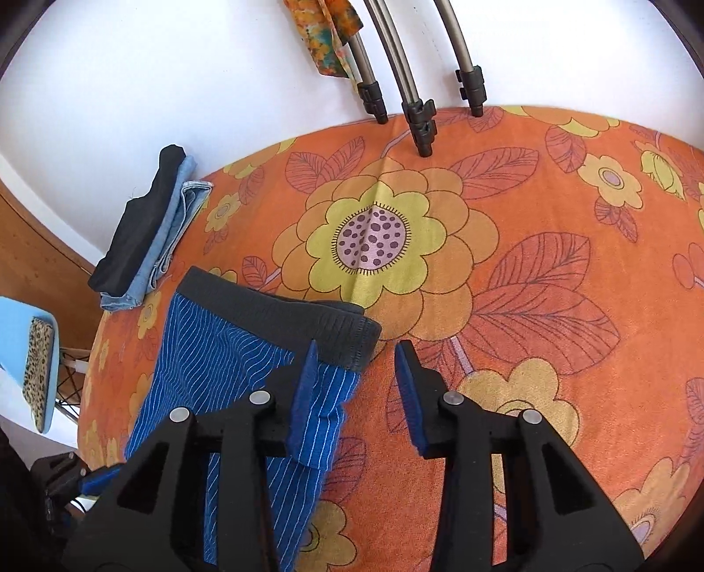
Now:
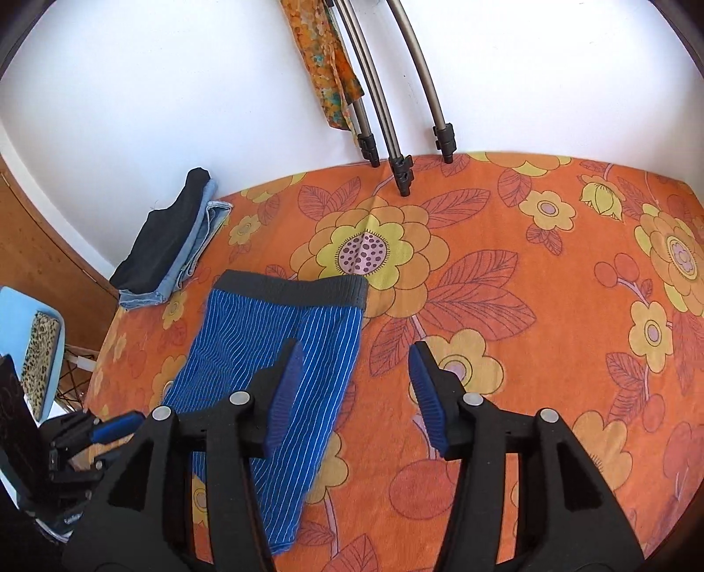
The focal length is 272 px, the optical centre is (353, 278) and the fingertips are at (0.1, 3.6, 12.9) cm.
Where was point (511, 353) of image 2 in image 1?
[591, 392]
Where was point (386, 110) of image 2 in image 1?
[398, 44]
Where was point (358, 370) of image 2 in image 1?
[370, 422]
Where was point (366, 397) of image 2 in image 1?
[381, 461]
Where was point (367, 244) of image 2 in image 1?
[377, 223]
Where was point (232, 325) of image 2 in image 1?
[193, 345]
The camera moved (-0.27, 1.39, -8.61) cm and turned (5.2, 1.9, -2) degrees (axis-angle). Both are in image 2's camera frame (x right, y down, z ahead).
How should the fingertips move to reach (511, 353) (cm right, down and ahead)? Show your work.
Match in image 1: (591, 392)
Lens distortion: too large to triangulate
Depth ≈ 17.3 cm
Right of the camera ≈ 11.9 cm
Down from the camera ≈ 5.6 cm
Offset = (right, down, depth) − fingertips = (11.9, 5.6, 17.3) − (0.1, 3.6, 12.9) = (11.8, 2.0, 4.4) cm
Between the fingers? no
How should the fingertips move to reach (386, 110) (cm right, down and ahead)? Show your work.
Match in image 1: (398, 44)
Lens distortion: too large to triangulate
Depth ≈ 23.0 cm
Right of the camera ≈ 3.3 cm
Down from the camera ≈ -16.5 cm
Offset = (right, down, depth) − fingertips = (3.3, -16.5, 23.0) − (0.1, 3.6, 12.9) = (3.2, -20.1, 10.1) cm
Between the fingers? no
